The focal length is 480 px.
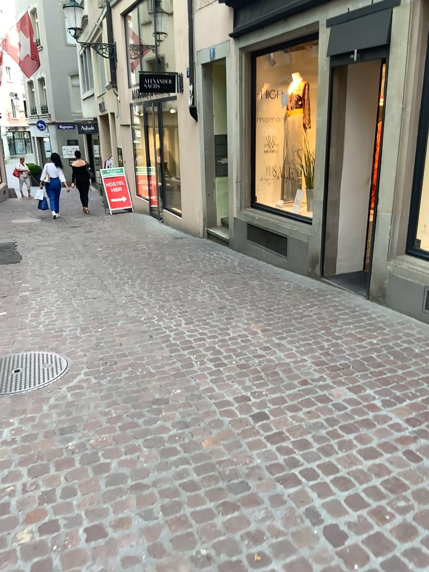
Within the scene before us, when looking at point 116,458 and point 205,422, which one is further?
point 205,422

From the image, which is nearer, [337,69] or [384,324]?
[384,324]

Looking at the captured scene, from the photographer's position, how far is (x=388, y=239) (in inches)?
166

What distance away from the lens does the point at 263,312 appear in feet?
14.4

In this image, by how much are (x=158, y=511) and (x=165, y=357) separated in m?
1.62

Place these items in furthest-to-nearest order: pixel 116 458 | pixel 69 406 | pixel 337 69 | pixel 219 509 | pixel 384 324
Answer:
1. pixel 337 69
2. pixel 384 324
3. pixel 69 406
4. pixel 116 458
5. pixel 219 509

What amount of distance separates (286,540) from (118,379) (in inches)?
66.7

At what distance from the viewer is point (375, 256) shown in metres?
4.33

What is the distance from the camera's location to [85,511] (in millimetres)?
2008

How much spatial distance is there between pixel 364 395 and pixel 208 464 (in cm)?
109

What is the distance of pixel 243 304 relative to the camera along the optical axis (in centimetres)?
464

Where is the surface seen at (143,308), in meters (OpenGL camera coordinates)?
(-0.69, -0.28, -4.65)

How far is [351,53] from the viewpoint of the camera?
4.23 metres

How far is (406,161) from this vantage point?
391 cm

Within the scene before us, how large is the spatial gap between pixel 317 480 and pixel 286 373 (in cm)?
108

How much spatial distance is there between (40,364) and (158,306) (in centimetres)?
146

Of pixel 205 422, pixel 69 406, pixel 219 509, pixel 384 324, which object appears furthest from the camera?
pixel 384 324

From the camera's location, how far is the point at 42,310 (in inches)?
183

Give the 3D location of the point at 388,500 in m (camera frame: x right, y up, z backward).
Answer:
(0.74, -0.93, -2.00)

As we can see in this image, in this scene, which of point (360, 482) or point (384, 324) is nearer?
point (360, 482)

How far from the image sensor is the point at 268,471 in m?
2.22

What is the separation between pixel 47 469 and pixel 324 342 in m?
2.18

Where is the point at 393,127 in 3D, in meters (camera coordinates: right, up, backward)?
(1.47, 1.25, -3.90)
